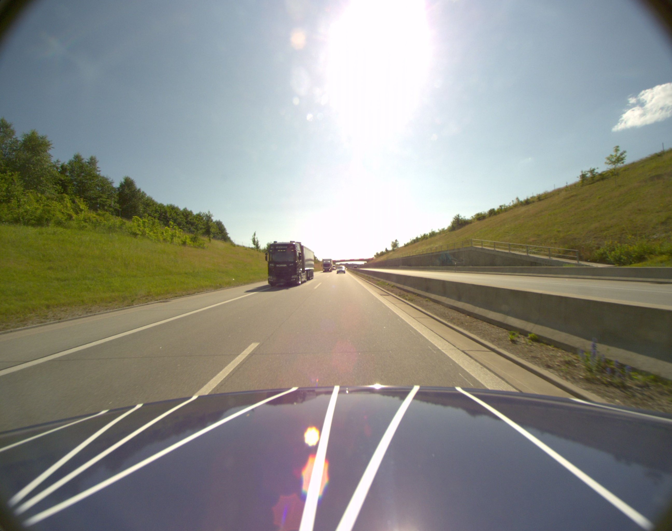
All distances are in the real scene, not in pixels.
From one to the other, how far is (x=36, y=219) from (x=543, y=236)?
1812 inches

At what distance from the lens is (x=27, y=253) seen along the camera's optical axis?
12669mm

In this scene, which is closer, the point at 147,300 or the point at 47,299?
the point at 47,299

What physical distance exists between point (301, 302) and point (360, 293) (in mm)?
3695

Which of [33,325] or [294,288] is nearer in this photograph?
[33,325]

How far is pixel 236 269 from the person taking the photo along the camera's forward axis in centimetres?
3181

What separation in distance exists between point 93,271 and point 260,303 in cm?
1073

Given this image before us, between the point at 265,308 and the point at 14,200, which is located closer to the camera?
the point at 265,308

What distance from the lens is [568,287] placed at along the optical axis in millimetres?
11885

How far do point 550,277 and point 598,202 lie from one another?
63.9 ft

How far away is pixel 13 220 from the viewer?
15.3 meters

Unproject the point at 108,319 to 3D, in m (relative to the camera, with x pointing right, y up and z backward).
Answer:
(-8.43, -1.90, -8.70)

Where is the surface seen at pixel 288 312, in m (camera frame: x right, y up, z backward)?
(-1.84, -1.64, -8.83)

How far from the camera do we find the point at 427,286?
32.5ft

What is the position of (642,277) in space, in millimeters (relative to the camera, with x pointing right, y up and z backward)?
(16777, -537, -12954)

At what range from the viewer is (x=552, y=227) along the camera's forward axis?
2886cm

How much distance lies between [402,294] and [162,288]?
1500cm

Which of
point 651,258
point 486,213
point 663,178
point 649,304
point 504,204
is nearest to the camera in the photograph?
point 649,304

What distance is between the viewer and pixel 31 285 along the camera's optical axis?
33.4ft

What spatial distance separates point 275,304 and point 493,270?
81.1 ft

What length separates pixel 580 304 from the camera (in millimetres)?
7628

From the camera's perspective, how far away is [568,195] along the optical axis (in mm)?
37110

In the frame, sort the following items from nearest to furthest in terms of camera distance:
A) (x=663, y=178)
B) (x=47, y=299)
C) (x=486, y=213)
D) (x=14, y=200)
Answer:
(x=47, y=299) → (x=14, y=200) → (x=663, y=178) → (x=486, y=213)
